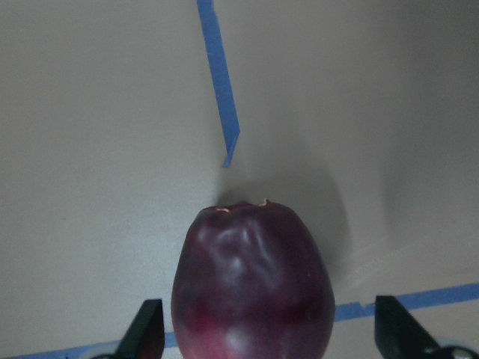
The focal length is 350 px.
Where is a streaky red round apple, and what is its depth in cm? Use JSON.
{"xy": [251, 298], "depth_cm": 15.4}
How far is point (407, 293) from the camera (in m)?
0.201
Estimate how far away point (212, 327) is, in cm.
15.6
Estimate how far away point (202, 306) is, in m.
0.159
